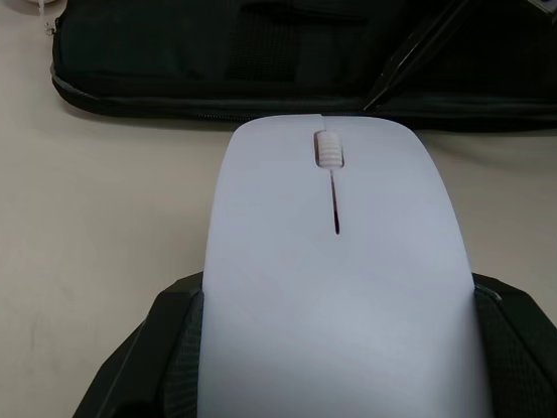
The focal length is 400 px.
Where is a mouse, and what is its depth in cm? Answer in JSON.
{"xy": [344, 373], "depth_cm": 6.9}
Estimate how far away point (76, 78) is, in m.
0.206
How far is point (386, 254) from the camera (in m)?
0.081
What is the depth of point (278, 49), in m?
0.207
